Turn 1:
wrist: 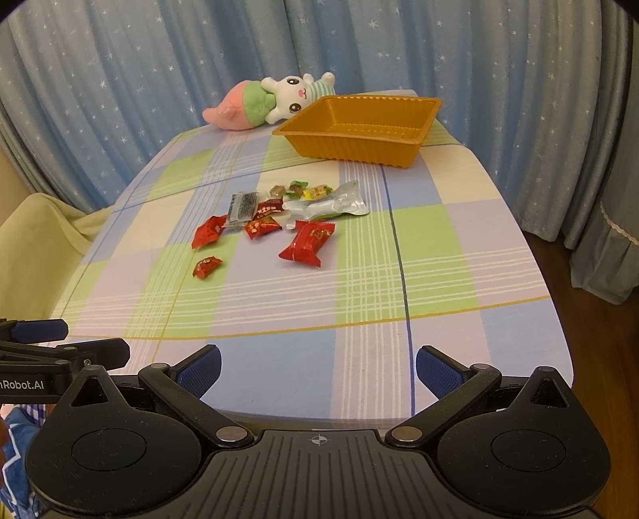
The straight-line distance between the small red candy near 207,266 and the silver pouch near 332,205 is 18.8 centimeters.
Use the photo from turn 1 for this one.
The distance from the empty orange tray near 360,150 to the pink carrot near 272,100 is 35.5 centimeters.
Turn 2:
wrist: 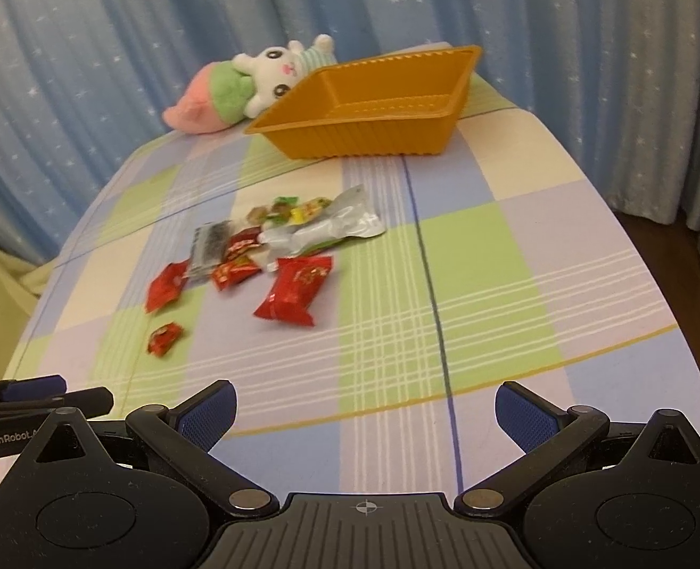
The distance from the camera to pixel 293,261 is 34.1 centimeters.
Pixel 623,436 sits 7.1 centimeters from the camera.
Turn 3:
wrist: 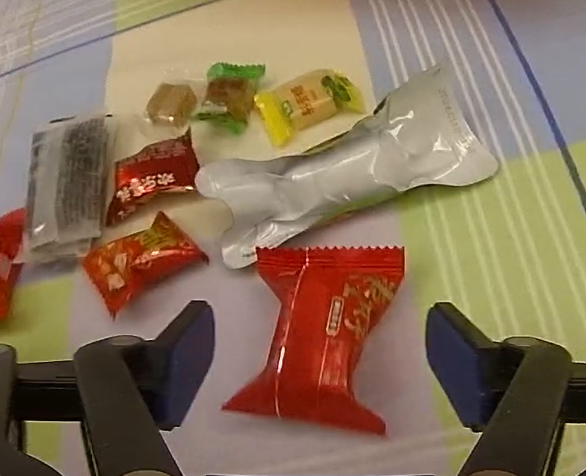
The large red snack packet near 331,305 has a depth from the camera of 18.7 centimeters.
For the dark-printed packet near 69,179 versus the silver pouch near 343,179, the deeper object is the dark-printed packet.
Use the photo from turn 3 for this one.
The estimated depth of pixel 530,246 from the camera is 20.7 centimeters.
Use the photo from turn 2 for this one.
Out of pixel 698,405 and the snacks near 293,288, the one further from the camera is the snacks near 293,288.
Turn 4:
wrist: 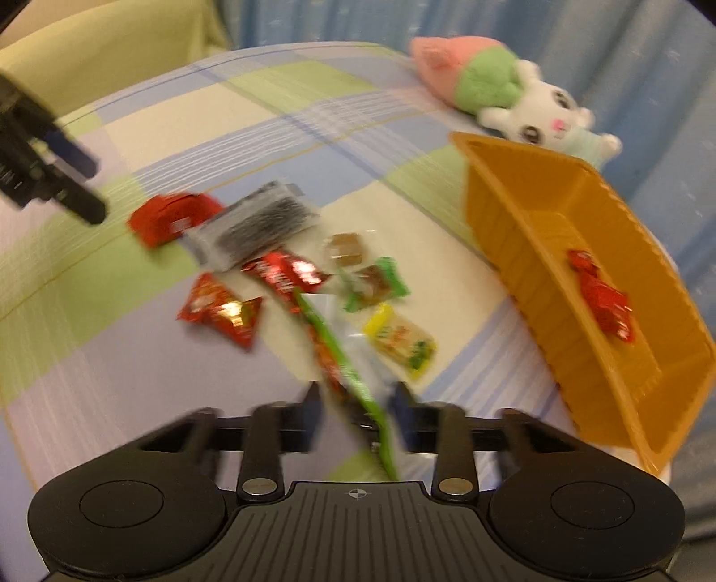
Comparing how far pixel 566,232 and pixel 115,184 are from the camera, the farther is pixel 566,232.
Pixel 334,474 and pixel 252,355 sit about 7.6 centimeters from each other.
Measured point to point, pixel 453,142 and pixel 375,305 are 13.4 centimeters apart.
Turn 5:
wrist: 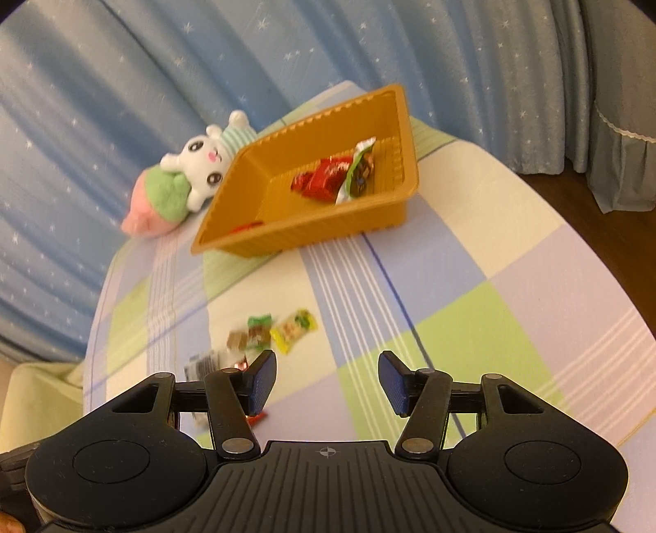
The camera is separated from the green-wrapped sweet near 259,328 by 30.9 centimeters.
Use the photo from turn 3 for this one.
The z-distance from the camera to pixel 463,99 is 25.2 centimeters.
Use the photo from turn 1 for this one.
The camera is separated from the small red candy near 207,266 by 38.3 centimeters.
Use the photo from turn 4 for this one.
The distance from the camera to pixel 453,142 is 21.6 centimeters.
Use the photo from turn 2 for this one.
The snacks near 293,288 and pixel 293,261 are 4.2 centimeters apart.
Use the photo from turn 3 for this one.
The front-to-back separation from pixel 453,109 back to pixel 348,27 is 6.6 centimeters.
